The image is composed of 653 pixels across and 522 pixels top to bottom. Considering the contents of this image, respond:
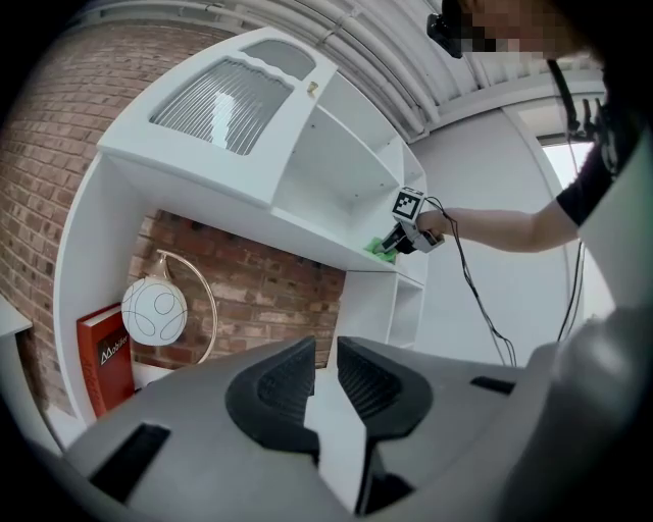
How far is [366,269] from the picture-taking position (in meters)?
0.534

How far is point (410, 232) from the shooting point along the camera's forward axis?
0.329 meters

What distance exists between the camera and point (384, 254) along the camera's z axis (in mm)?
408

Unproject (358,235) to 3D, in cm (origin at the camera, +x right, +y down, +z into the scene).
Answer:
(13.8, -10.4, 61.2)

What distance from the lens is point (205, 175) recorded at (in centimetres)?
15.7

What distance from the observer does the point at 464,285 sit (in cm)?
72.3

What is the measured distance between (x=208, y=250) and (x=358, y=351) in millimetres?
511

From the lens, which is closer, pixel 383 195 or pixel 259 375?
pixel 259 375

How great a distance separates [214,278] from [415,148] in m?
1.902

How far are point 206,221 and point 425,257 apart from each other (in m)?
0.839

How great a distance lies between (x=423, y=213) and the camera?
0.322m

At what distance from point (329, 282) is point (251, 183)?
54.5 centimetres

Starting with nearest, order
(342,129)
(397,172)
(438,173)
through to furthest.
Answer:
1. (342,129)
2. (397,172)
3. (438,173)

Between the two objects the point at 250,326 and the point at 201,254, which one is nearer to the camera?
the point at 201,254

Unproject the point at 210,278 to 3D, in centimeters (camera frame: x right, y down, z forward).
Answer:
(-35.4, 5.7, 41.5)

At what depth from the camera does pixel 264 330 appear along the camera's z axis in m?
0.506

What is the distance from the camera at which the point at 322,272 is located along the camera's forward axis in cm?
66.3

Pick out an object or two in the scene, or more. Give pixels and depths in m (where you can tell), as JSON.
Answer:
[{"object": "cloth", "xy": [374, 244], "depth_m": 0.424}, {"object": "globe lamp", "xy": [156, 310]}, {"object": "red book", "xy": [105, 357]}, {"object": "brick wall", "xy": [255, 292], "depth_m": 0.497}]
